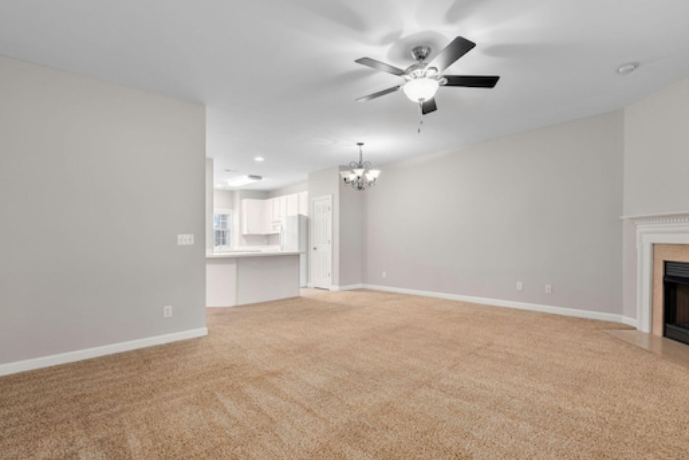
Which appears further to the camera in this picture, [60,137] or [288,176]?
[288,176]

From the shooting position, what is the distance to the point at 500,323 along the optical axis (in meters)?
4.34

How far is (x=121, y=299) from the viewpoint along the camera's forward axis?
3741mm

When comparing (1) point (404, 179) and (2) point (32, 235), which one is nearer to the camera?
(2) point (32, 235)

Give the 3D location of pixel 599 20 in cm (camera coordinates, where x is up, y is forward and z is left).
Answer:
(157, 253, -193)

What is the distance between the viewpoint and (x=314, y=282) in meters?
8.42

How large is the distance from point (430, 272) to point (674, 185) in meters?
3.91

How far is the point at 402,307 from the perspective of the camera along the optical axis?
5588mm

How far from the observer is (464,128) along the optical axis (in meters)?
5.12

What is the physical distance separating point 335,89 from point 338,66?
51 centimetres

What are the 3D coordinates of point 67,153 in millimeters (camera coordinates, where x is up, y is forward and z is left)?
(696, 3527, 2551)

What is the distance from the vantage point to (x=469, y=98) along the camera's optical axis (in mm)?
4023

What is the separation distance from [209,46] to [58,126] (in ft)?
5.41

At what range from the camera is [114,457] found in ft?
6.03

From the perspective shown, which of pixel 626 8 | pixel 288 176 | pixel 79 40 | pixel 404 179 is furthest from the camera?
pixel 288 176

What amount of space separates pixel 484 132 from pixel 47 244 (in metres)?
5.49

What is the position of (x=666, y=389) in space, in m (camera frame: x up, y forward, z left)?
(-1.18, 2.31, -2.40)

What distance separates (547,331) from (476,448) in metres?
2.78

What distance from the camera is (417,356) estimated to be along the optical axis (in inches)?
127

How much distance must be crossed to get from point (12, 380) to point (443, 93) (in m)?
4.80

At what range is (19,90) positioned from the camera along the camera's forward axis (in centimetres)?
336

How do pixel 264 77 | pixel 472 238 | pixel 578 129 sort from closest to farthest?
pixel 264 77
pixel 578 129
pixel 472 238

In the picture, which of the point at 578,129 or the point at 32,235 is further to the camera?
the point at 578,129
